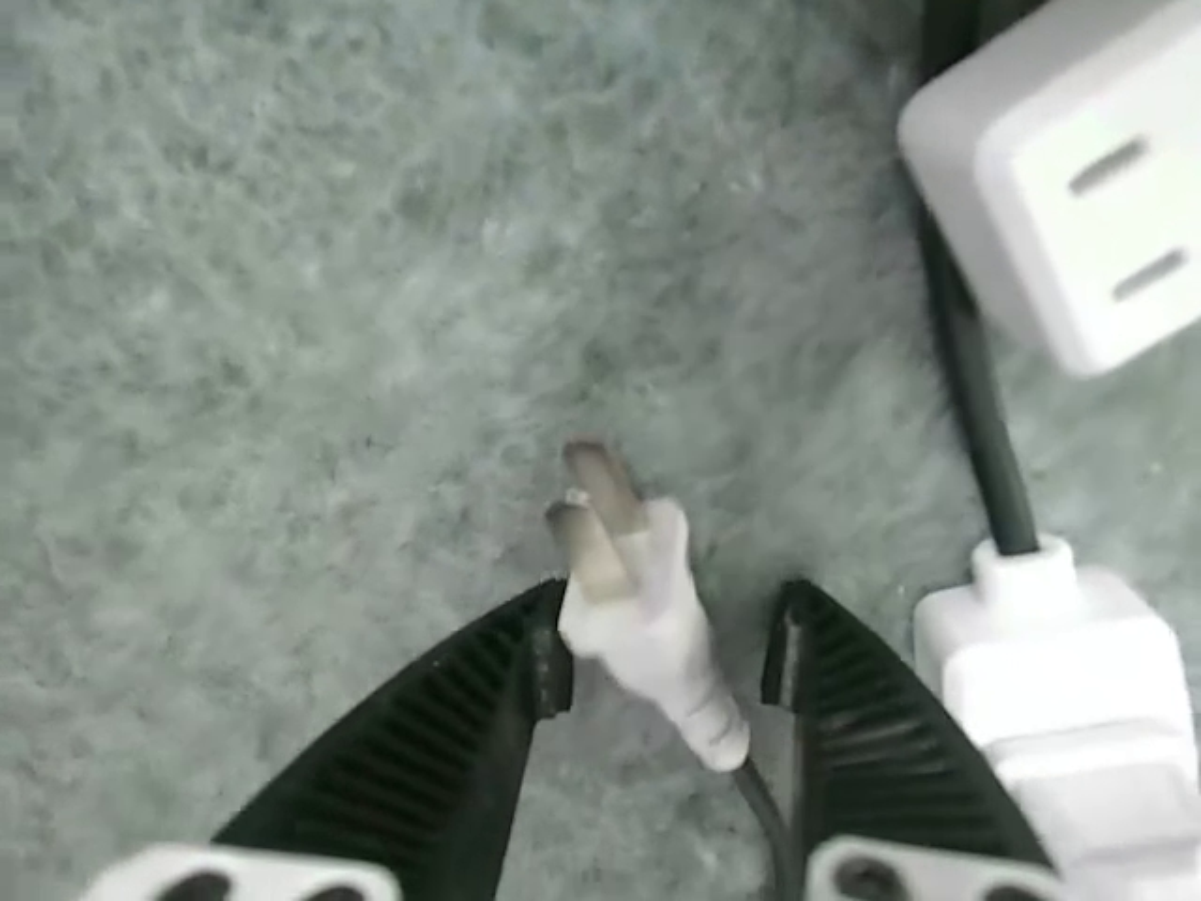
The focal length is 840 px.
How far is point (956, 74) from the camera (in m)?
0.087
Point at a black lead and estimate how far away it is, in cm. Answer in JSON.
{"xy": [976, 376], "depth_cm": 10.5}
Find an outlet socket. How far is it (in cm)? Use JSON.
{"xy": [1070, 179], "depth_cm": 7.4}
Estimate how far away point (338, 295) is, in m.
0.104
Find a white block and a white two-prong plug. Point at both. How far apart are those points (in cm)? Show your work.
White block: at (1051, 697), depth ≈ 10.5 cm
White two-prong plug: at (637, 597), depth ≈ 10.4 cm
Offset in the image plane ≈ 5.3 cm
Depth offset = 10.5 - 10.4 = 0.1 cm
Total distance = √(offset in the image plane² + depth offset²) = √(5.3² + 0.1²) = 5.3 cm
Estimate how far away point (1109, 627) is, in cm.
10.6
